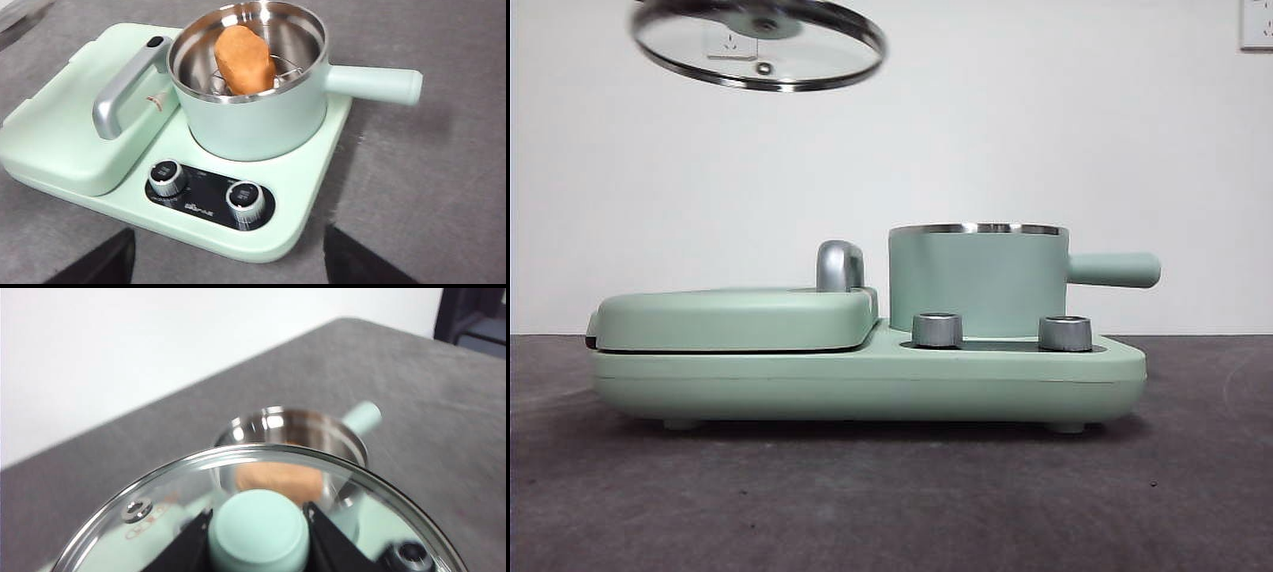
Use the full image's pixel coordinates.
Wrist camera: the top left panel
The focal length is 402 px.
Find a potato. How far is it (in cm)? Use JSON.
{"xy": [242, 59], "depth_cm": 38.6}
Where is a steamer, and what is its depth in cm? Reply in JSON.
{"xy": [252, 96], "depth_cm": 33.9}
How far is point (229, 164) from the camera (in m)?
0.405
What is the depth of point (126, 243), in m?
0.113
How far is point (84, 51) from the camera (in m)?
0.556
